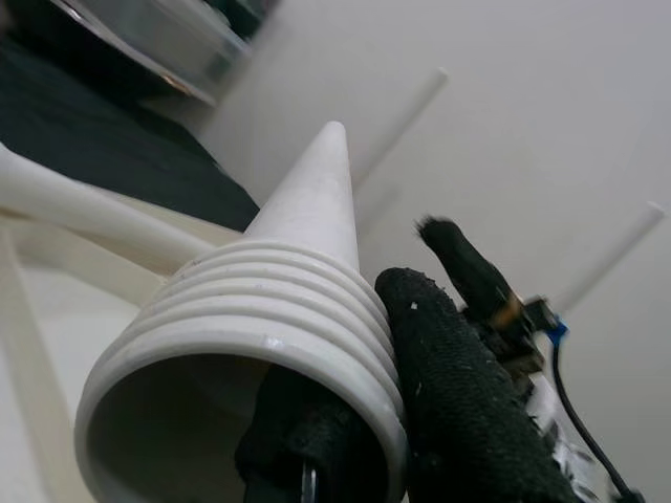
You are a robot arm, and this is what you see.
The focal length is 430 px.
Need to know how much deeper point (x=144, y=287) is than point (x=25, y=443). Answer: Approximately 17.3 cm.
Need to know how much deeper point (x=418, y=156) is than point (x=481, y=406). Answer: Approximately 78.6 cm.
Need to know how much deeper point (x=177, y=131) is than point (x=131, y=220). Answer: Approximately 56.8 cm.
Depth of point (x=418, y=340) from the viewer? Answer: It's about 6.9 cm away.
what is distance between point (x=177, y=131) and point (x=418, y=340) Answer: It's about 100.1 cm.
